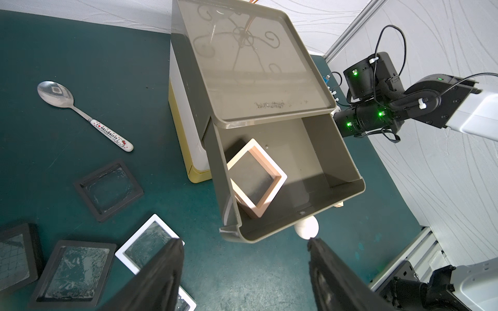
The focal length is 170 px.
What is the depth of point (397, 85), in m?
0.292
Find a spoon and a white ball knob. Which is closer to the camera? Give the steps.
Spoon: at (52, 92), depth ~ 29.3 cm
White ball knob: at (306, 226), depth ~ 20.2 cm
Comparison: 20.2 < 29.3
Answer: white ball knob
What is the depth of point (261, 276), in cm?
32.8
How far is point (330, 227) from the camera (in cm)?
43.3
